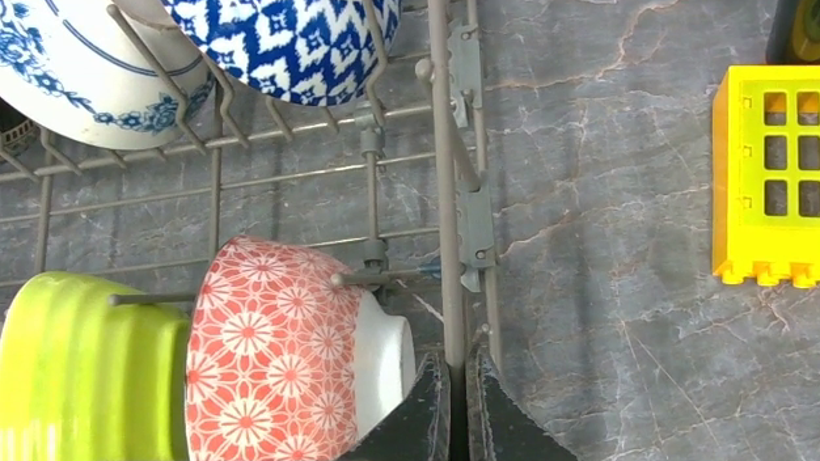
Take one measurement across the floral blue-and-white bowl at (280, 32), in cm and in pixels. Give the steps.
Physical size ≈ 7.3 cm
Edge pixels: (195, 44), (375, 44)
Size in the image = 375 - 195 = 180 px
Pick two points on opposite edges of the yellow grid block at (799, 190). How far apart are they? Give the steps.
Physical size ≈ 10.3 cm
Edge pixels: (799, 66), (799, 287)
Size in the image = 287 - 66 = 221 px
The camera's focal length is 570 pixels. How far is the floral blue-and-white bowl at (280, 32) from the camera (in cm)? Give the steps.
Distance from the camera = focal length · physical size / size in the image = 570 · 7.3 / 180 = 23.1 cm
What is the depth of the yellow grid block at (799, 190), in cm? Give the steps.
Distance from the camera = focal length · physical size / size in the image = 570 · 10.3 / 221 = 26.6 cm
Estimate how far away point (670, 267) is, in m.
0.286
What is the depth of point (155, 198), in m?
0.348
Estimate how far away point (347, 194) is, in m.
0.328
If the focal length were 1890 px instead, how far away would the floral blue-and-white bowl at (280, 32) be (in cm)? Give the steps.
Distance from the camera = focal length · physical size / size in the image = 1890 · 7.3 / 180 = 76.7 cm
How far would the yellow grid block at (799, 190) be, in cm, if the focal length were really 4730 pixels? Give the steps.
Distance from the camera = focal length · physical size / size in the image = 4730 · 10.3 / 221 = 220.4 cm
